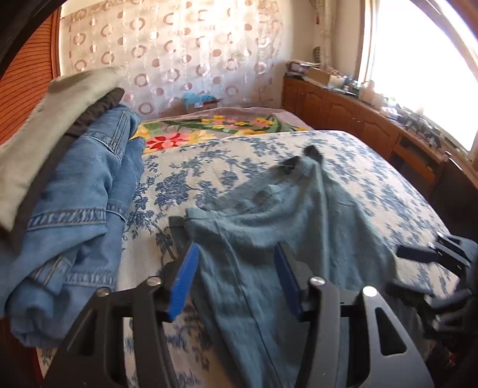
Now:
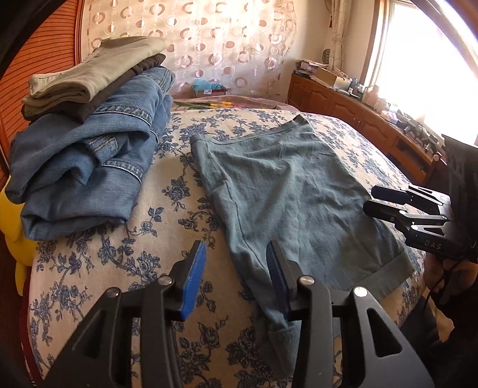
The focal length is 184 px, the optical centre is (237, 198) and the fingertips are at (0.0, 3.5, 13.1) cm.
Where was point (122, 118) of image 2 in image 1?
[58, 233]
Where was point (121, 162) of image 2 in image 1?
[83, 274]
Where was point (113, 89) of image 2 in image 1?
[46, 176]
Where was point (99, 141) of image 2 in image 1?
[45, 271]
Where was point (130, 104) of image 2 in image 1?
[64, 205]
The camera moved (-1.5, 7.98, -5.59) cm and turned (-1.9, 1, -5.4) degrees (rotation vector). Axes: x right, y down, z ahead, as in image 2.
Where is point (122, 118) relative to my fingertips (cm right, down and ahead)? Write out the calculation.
In image 1: (58, 233)
Lens distortion: too large to triangulate
Depth ≈ 12.7 cm
Right of the camera ≈ -10.1 cm
Down from the camera ≈ -7.0 cm
Offset = (right, down, depth) - fingertips = (-10.1, -7.0, 12.7) - (0.0, 3.5, 13.1) = (-10.1, -10.5, -0.4) cm
Is that point where the fingertips would close? no
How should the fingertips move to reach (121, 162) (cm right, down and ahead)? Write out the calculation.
In image 1: (83, 274)
Lens distortion: too large to triangulate
Depth ≈ 15.1 cm
Right of the camera ≈ -11.3 cm
Down from the camera ≈ -3.4 cm
Offset = (right, down, depth) - fingertips = (-11.3, -3.4, 15.1) - (0.0, 3.5, 13.1) = (-11.3, -6.9, 2.0) cm
Is that point where the fingertips would close? no
